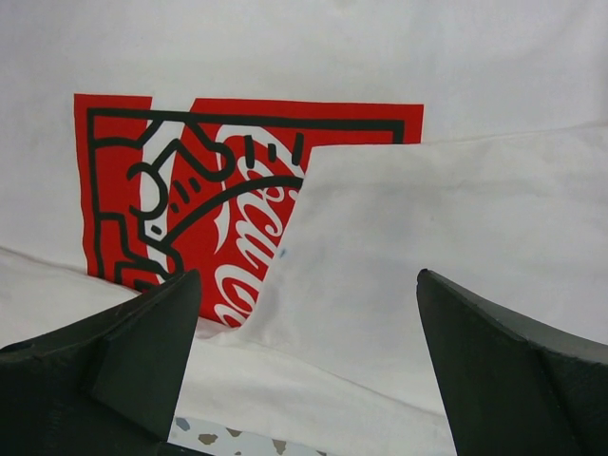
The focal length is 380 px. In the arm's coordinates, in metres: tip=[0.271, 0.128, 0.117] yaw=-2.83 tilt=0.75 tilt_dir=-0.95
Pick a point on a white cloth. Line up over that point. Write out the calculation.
White cloth: at (495, 66)
Where the gripper would land: (352, 235)
Gap right in the image ≈ 0.080 m
Gap up in the image ≈ 0.100 m
Image right, in the arm's axes = (cos(yaw), sin(yaw)) = (cos(-2.83), sin(-2.83)) = (-0.952, -0.307)
Image up, in the arm's axes = (-sin(yaw), cos(yaw)) = (0.307, -0.952)
Move = gap right · image right + gap up · image up = 0.080 · (-0.952, -0.307) + 0.100 · (0.307, -0.952) = (-0.045, -0.120) m
New position = tip + move = (0.271, 0.128) + (-0.045, -0.120) = (0.226, 0.008) m
Length of the move = √((-0.045)² + (-0.120)²) = 0.128 m
Lined up to begin with (within 0.02 m)? 0.128 ≥ 0.02, so no
